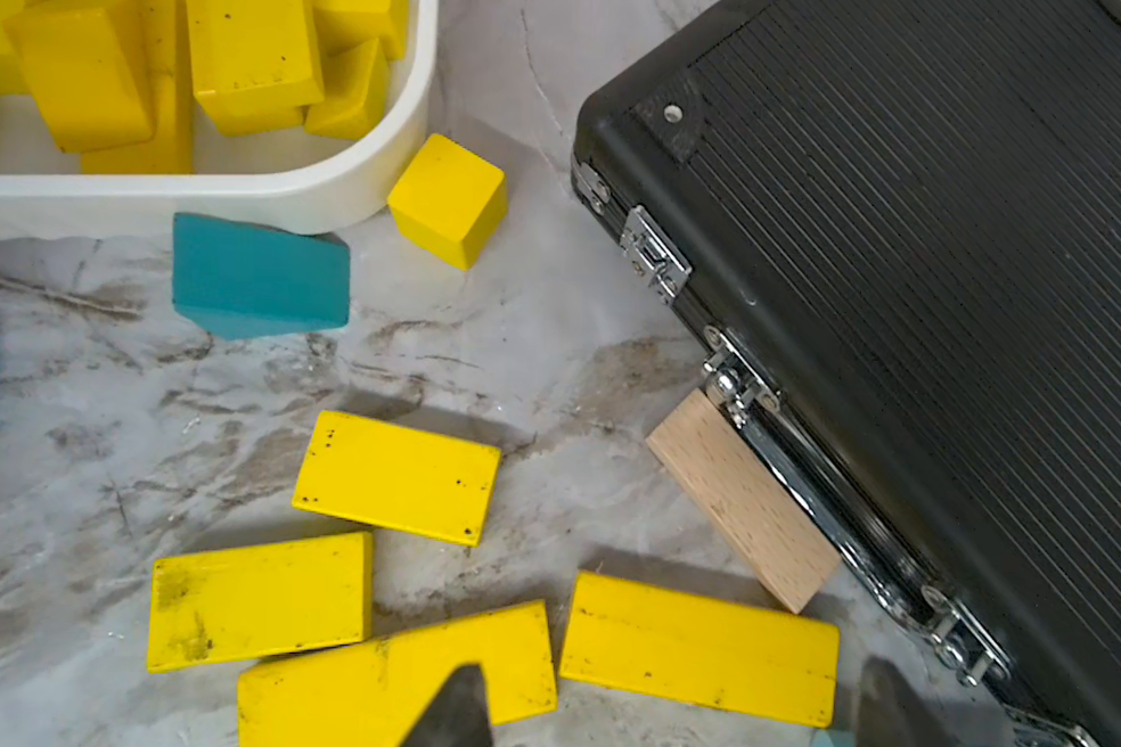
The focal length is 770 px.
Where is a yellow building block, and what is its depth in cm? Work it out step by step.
Location: (664, 645)
Edges: (568, 624), (835, 675)
Apparent size = sqrt((835 - 568)^2 + (675 - 624)^2) = 272 px
Actual size ≈ 9.0 cm
Depth = focal length * actual size / apparent size = 770 * 9.0 / 272 = 25.5 cm
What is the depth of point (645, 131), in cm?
24.7
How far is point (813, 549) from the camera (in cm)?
26.5
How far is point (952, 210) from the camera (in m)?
0.259
